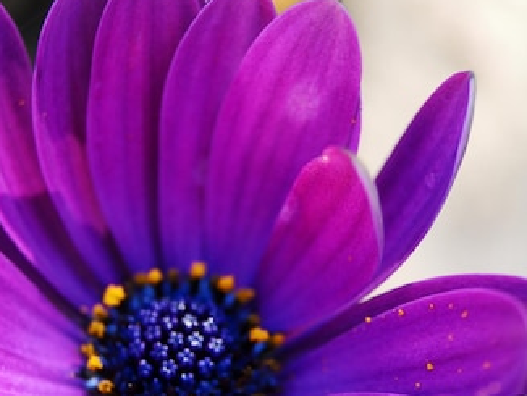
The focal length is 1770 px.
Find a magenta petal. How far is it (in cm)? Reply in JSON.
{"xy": [133, 101], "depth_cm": 13.5}
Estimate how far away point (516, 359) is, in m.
0.114
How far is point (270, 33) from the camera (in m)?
0.127
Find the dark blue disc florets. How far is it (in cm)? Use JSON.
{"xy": [178, 356], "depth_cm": 14.2}
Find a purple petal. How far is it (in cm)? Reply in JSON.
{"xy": [13, 147], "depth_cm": 13.3}
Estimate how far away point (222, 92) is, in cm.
13.4
